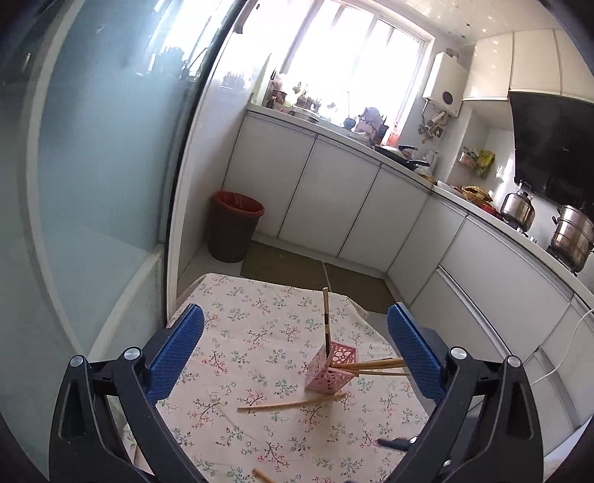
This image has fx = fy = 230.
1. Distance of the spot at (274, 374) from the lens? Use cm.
42.0
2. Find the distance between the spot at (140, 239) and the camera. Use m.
0.274
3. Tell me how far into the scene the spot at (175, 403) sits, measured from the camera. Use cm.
28.0
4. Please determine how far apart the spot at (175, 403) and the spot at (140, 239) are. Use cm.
28.0
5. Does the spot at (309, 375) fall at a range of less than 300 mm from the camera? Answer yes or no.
No
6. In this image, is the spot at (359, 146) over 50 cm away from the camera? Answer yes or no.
Yes
